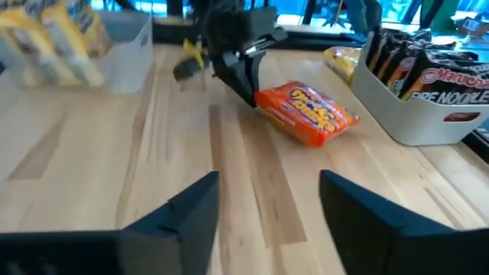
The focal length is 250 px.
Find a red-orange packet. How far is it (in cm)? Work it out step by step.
Position in the image: (298, 108)
Opposite edges: (269, 88), (338, 134)
Apparent span = sqrt((338 - 269)^2 + (134 - 88)^2) = 83 px
Actual span ≈ 11.7 cm
Distance = focal length * actual span / apparent span = 250 * 11.7 / 83 = 35.2 cm
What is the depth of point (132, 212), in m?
0.246
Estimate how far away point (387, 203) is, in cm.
7.4
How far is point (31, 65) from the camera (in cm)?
34.4
